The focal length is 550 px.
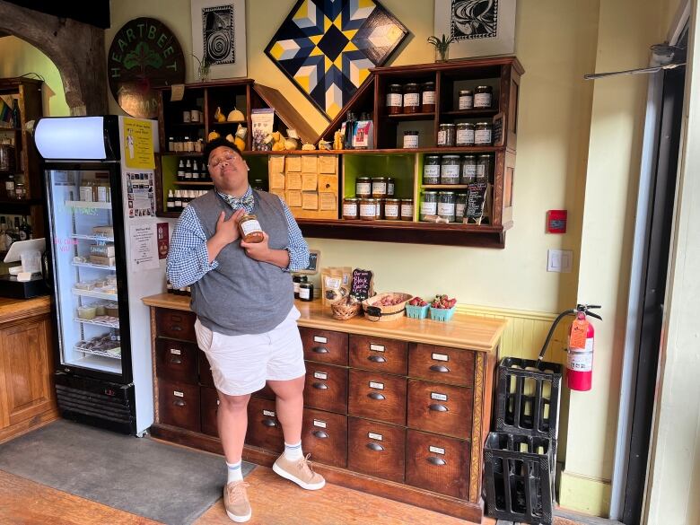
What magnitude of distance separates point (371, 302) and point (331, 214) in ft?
1.78

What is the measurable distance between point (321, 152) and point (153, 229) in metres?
1.25

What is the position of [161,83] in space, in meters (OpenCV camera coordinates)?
(-1.30, -1.23, 3.77)

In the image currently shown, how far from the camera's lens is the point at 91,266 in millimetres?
3543

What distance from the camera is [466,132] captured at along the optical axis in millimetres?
2719

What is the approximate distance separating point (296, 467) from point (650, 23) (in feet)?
8.98

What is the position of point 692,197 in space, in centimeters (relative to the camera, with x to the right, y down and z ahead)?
(73, -14, 117)

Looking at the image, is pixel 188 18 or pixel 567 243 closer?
pixel 567 243

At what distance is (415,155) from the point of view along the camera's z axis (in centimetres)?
294

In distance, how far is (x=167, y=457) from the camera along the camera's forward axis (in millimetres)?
3217

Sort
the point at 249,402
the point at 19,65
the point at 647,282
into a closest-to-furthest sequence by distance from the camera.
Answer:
the point at 647,282
the point at 249,402
the point at 19,65

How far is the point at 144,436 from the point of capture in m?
3.46

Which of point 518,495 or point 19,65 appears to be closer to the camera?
point 518,495

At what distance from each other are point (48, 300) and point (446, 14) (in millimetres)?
3009

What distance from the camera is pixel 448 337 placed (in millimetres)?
2623

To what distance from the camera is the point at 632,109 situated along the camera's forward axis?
8.16 feet

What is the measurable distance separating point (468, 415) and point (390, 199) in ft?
3.87

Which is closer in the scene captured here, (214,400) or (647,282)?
(647,282)

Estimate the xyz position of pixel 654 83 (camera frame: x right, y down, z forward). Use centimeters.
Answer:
(133, -78, 238)

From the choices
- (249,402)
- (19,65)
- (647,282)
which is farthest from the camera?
(19,65)

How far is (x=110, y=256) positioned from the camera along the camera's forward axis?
3504 mm

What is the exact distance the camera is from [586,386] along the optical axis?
2607 millimetres

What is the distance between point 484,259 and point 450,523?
136 cm
